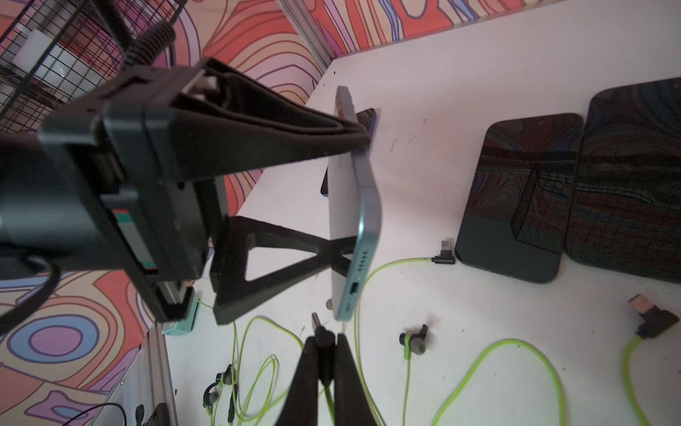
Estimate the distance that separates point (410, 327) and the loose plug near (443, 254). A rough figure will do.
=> 7 cm
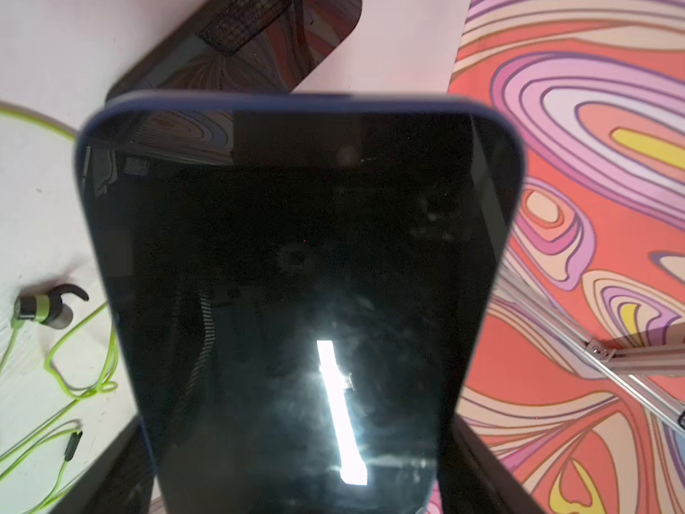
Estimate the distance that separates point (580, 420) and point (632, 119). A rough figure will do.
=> 59 cm
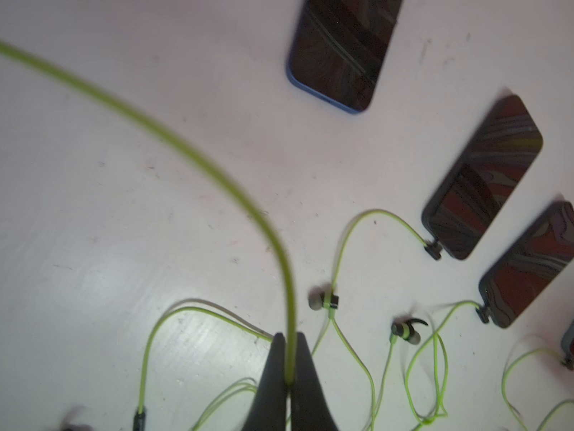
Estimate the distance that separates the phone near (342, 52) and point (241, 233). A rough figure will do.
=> 14 cm
